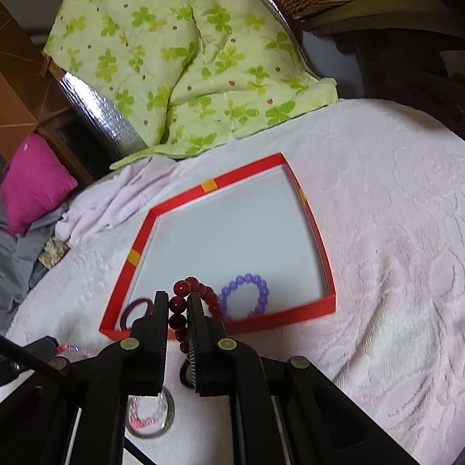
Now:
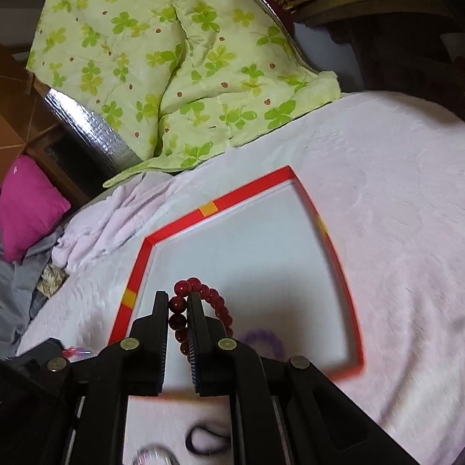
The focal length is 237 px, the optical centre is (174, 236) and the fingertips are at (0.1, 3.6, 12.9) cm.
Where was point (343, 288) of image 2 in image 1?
[319, 246]
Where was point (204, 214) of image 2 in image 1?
[204, 190]
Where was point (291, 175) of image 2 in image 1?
[283, 161]
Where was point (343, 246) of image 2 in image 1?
[322, 216]
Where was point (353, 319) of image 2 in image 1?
[327, 268]
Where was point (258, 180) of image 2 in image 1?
[254, 163]
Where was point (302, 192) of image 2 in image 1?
[290, 175]
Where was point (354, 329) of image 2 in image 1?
[328, 276]
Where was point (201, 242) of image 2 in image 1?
[201, 213]
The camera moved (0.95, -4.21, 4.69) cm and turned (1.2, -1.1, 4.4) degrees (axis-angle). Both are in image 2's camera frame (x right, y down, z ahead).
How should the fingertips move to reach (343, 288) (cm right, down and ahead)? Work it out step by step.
In image 1: (319, 246)
Lens distortion: too large to triangulate
Depth by eye ≈ 15.3 cm
Right of the camera ≈ 13.7 cm
Down from the camera ≈ 4.2 cm
Offset = (right, down, depth) - fingertips = (13.7, 4.2, 15.3) - (0.1, 3.6, 12.9) = (13.6, 0.6, 2.4) cm
Would closing now pinch that exact spot? no
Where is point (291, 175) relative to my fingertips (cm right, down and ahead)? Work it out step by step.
In image 1: (283, 161)
Lens distortion: too large to triangulate
Depth by eye ≈ 28.5 cm
Right of the camera ≈ 15.8 cm
Down from the camera ≈ -8.1 cm
Offset = (right, down, depth) - fingertips = (15.8, -8.1, 28.5) - (0.1, 3.6, 12.9) = (15.7, -11.7, 15.6) cm
Would closing now pinch that exact spot? no
